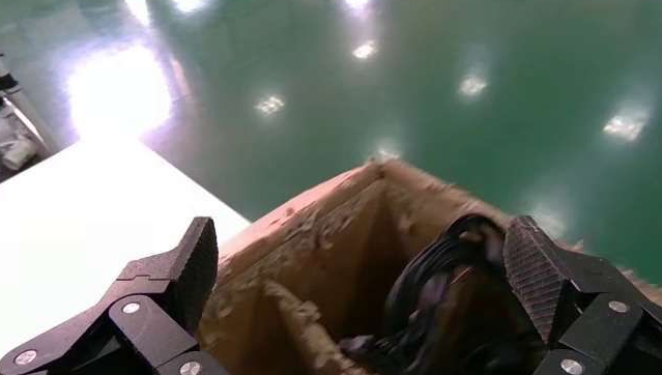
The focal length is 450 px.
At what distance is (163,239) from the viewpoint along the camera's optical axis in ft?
2.131

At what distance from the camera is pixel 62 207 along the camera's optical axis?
2.405ft

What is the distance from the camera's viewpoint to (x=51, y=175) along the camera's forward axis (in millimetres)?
805

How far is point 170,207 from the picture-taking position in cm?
70.0

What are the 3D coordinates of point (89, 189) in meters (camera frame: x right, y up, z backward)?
(-0.410, -0.003, -0.762)

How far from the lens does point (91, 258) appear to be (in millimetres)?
638

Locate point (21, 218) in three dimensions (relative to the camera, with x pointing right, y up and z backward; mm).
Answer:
(-503, -50, -725)

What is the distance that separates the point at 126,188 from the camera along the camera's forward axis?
75.0 centimetres

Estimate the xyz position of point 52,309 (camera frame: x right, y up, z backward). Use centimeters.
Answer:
(-36.2, -15.8, -57.6)

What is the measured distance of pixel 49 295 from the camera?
0.595 meters

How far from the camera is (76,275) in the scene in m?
0.617

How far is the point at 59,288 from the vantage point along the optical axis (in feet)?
1.979
